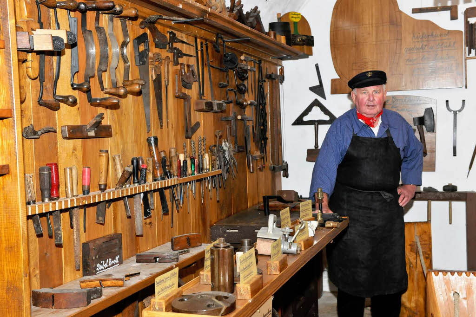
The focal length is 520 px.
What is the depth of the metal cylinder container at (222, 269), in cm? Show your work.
Edges: (222, 237), (222, 291)
Actual span ≈ 19.2 cm
Span in pixels = 291 − 237 = 54 px
Depth = focal length × actual span / span in pixels = 520 × 19.2 / 54 = 184.9 cm
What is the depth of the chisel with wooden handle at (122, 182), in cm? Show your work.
Edges: (120, 155), (127, 218)
Actual span ≈ 34.4 cm
Span in pixels = √((127 − 120)² + (218 − 155)²) = 63 px
Depth = focal length × actual span / span in pixels = 520 × 34.4 / 63 = 283.9 cm
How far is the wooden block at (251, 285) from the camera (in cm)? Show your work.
Edges: (236, 295), (263, 282)
Actual span ≈ 10.2 cm
Span in pixels = √((263 − 236)² + (295 − 282)²) = 30 px
Depth = focal length × actual span / span in pixels = 520 × 10.2 / 30 = 176.8 cm
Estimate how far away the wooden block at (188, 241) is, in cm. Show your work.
Edges: (171, 244), (202, 239)
Actual span ≈ 19.1 cm
Span in pixels = √((202 − 171)² + (244 − 239)²) = 31 px
Depth = focal length × actual span / span in pixels = 520 × 19.1 / 31 = 320.4 cm
